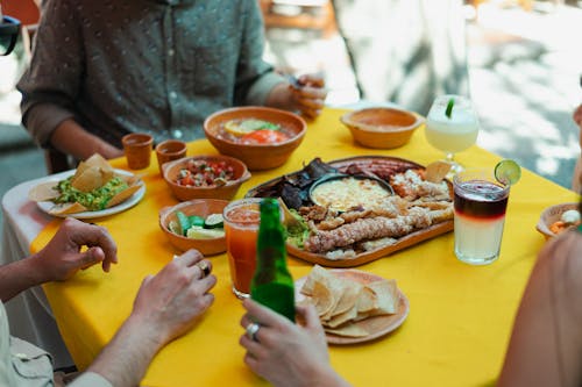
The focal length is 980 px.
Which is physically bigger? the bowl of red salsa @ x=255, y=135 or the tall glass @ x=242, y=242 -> bowl of red salsa
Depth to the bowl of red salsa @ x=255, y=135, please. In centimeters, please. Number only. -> 204
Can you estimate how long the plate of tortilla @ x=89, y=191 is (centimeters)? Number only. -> 22
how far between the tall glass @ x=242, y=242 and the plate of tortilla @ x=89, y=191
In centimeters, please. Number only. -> 43
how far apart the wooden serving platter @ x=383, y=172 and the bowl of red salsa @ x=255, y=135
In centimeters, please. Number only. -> 29
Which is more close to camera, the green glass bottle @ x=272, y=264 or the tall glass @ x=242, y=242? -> green glass bottle
